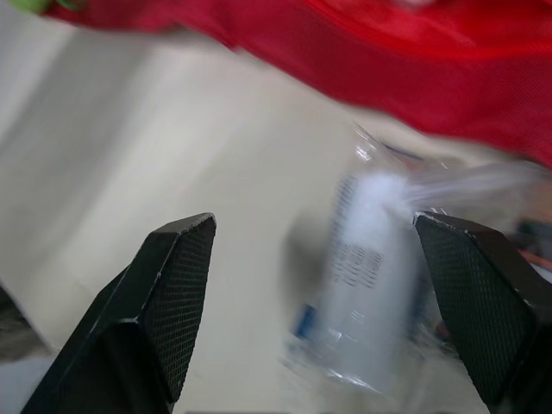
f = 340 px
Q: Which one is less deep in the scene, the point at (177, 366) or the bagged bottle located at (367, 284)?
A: The point at (177, 366).
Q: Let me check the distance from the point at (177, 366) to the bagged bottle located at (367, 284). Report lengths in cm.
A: 7.0 centimetres.
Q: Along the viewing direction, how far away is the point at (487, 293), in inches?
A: 2.6 inches.
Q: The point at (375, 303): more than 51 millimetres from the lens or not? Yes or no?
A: Yes.
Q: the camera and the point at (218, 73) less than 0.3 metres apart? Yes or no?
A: Yes.
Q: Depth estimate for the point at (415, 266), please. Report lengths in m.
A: 0.111 metres.
